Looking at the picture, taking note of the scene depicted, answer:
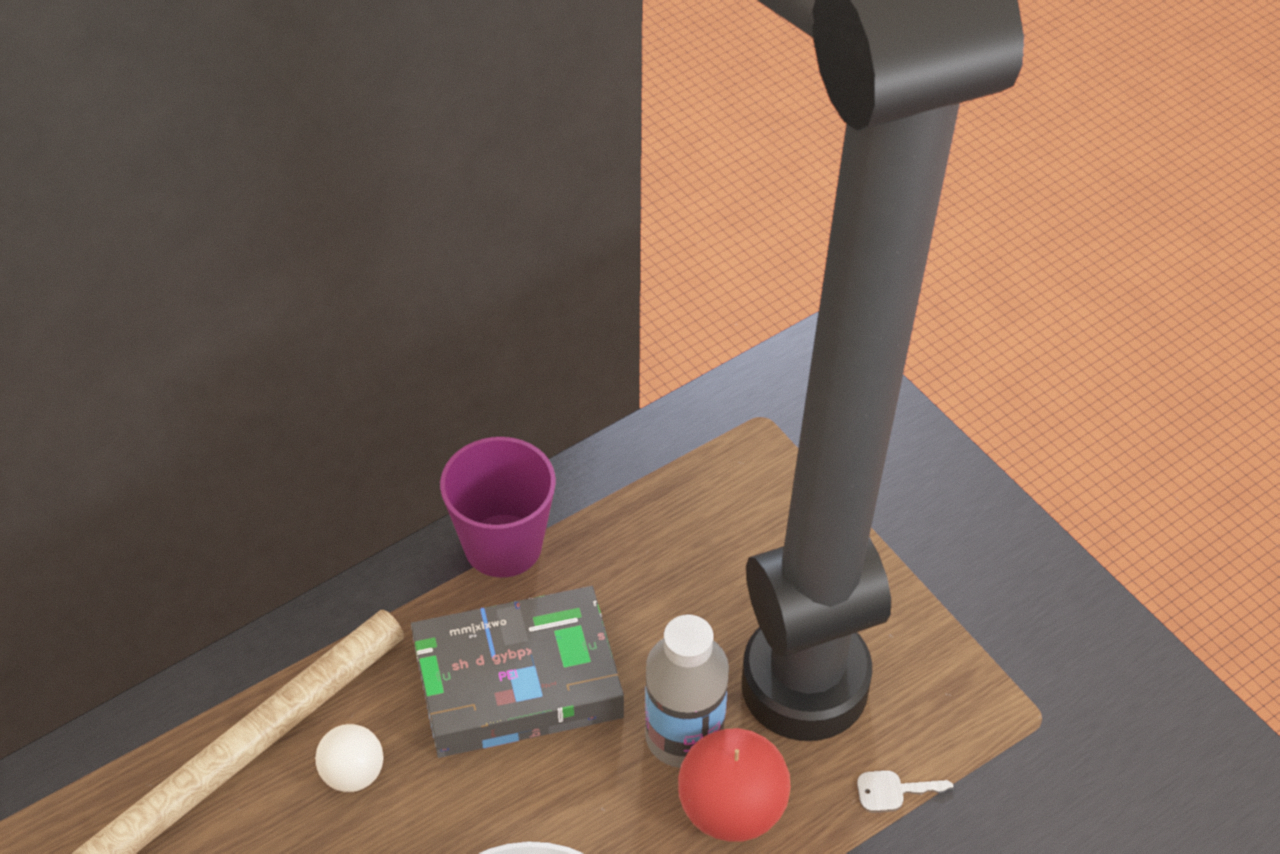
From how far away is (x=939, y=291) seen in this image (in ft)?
8.82

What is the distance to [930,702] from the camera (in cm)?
132.8

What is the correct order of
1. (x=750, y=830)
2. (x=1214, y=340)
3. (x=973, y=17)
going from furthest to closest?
(x=1214, y=340)
(x=750, y=830)
(x=973, y=17)

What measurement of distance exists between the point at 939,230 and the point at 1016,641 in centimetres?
147.3

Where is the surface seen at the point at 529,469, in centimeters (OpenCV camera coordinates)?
(-7.7, 3.0, 138.0)

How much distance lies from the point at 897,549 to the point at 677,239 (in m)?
1.39

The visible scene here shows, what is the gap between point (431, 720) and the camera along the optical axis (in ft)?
4.21

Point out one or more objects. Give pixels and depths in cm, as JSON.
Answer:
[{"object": "box", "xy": [517, 671], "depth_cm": 130.7}, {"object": "ball", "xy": [349, 758], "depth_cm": 125.4}]

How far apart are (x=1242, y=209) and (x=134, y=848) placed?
6.633ft

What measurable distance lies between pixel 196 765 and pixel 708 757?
12.94 inches

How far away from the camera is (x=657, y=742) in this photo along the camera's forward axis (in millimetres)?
1285

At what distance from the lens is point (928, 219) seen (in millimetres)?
940

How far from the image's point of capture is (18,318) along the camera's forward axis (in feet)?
4.68

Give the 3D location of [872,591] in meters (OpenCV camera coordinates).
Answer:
(0.143, 0.101, 1.218)

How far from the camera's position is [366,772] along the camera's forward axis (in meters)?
1.26

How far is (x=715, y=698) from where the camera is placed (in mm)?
1241

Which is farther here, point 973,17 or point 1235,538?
point 1235,538

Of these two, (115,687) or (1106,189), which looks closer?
(115,687)
